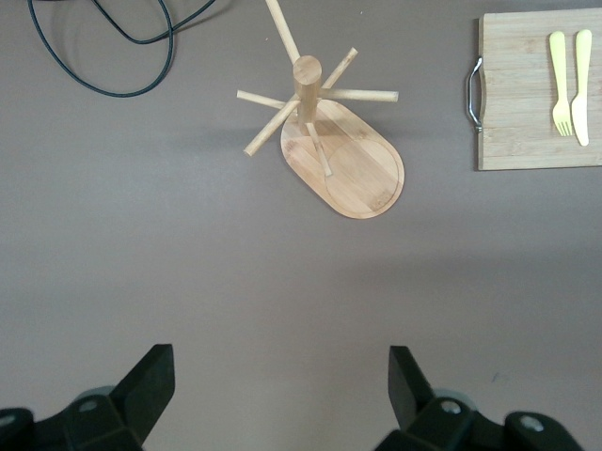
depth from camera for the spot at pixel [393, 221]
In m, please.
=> It's roughly 0.61 m from the lens.
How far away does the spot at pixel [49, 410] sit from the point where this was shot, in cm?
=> About 64 cm from the camera.
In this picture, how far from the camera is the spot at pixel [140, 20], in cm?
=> 57 cm.
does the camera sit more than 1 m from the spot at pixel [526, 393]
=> Nope
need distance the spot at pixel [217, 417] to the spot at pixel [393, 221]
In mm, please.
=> Close to 462 mm.
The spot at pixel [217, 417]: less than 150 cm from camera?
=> Yep
